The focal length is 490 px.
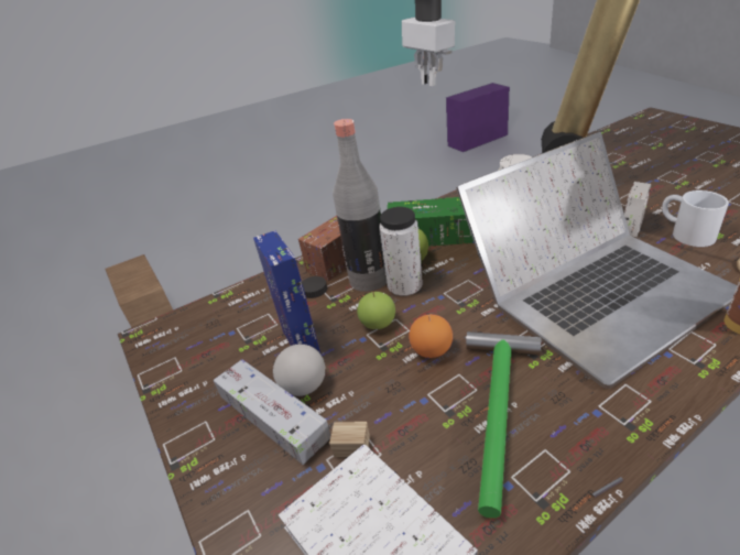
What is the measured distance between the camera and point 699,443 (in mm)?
1400

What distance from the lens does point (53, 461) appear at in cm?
170.6

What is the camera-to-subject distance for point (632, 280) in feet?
2.66

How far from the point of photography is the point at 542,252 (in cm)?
84.3

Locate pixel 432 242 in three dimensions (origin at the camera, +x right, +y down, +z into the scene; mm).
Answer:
(128, -71, 995)

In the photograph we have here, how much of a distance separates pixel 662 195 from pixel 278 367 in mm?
911

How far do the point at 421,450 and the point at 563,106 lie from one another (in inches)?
29.12

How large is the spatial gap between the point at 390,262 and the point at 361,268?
0.06m

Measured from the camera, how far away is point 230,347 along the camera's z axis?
832 mm

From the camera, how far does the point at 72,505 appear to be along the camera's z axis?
1.56m

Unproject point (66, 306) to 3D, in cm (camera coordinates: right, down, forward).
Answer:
(-141.8, 13.7, 243.6)

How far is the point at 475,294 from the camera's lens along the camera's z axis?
85.7 centimetres

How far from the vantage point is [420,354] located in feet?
2.40

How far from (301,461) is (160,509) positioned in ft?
3.67

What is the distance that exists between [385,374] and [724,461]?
1.24 metres

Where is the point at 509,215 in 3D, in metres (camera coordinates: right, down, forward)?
(0.238, -0.106, 0.817)

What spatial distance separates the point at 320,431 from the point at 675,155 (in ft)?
3.72

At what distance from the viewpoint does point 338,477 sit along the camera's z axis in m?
0.58
